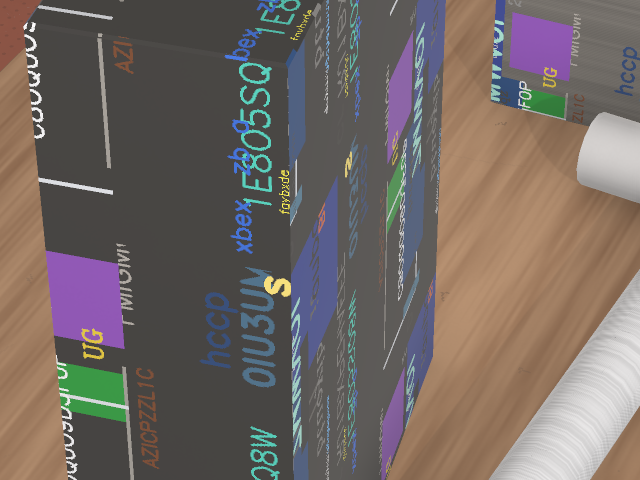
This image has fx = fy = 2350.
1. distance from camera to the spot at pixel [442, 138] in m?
0.862
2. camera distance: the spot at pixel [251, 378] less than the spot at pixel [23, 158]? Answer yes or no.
yes
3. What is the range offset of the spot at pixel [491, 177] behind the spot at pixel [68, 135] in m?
0.301
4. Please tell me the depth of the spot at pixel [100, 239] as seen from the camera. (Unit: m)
0.560
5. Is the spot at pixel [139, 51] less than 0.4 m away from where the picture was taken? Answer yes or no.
no
